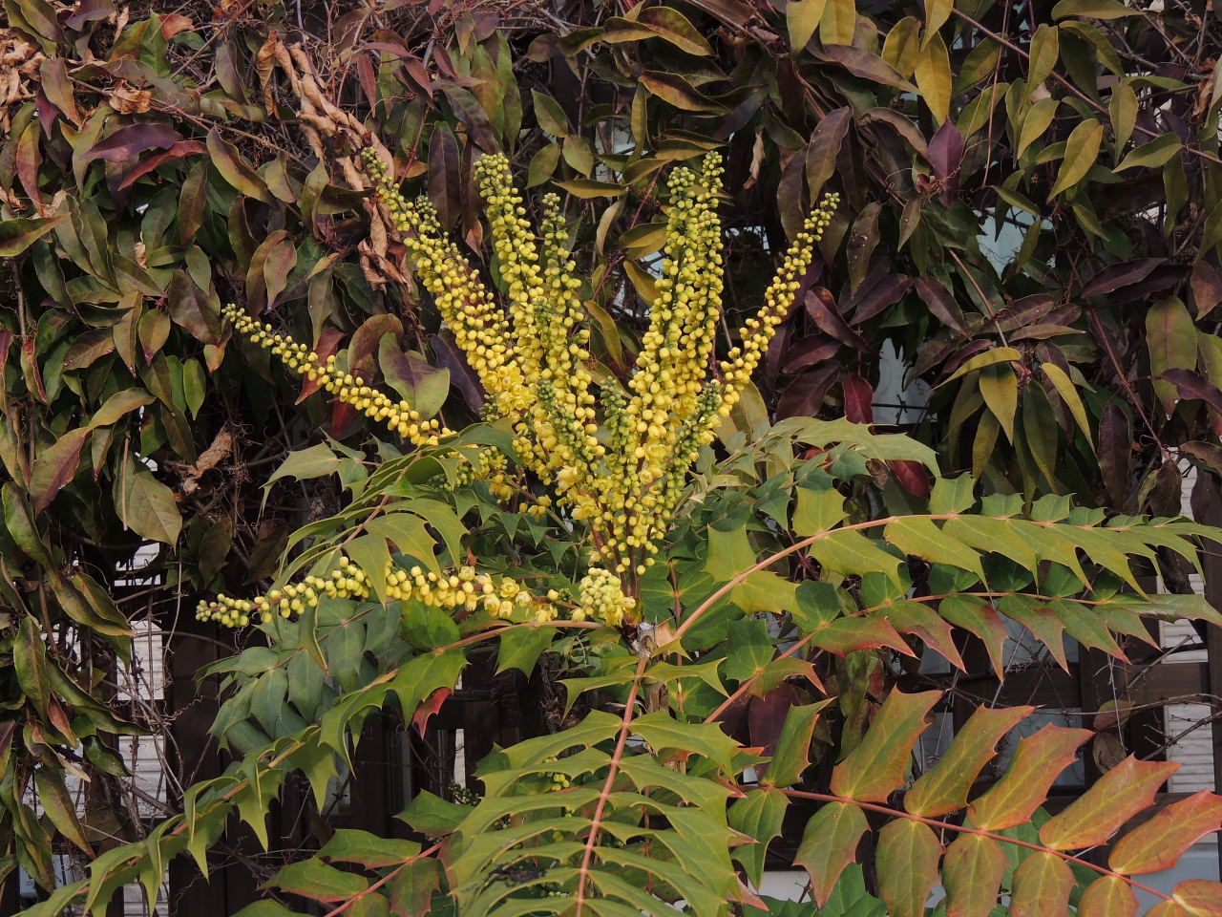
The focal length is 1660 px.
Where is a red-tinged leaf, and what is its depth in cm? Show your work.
Position in the image: (1107, 804)
Edge pixels: (1047, 846), (1173, 762)
Apparent size = √((1173 − 1047)² + (846 − 762)²) = 151 px
Real size ≈ 7.9 cm
Depth = focal length × real size / apparent size = 1660 × 7.9 / 151 = 86.8 cm
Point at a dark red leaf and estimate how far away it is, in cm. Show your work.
Position in the image: (1115, 454)
Edge pixels: (1112, 405), (1118, 509)
Apparent size = √((1118 − 1112)² + (509 − 405)²) = 104 px
Real size ≈ 8.0 cm
Depth = focal length × real size / apparent size = 1660 × 8.0 / 104 = 127.7 cm
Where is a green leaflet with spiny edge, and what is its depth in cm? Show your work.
Position in the image: (962, 762)
Edge pixels: (916, 815), (1011, 707)
Apparent size = √((1011 − 916)² + (815 − 707)²) = 144 px
Real size ≈ 7.7 cm
Depth = focal length × real size / apparent size = 1660 × 7.7 / 144 = 88.8 cm
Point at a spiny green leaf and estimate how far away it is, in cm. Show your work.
Position in the image: (885, 749)
Edge pixels: (850, 798), (924, 691)
Apparent size = √((924 − 850)² + (798 − 691)²) = 130 px
Real size ≈ 7.1 cm
Depth = focal length × real size / apparent size = 1660 × 7.1 / 130 = 90.7 cm
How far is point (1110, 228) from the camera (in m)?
1.306
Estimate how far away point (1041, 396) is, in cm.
126.5
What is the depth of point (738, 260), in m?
1.436
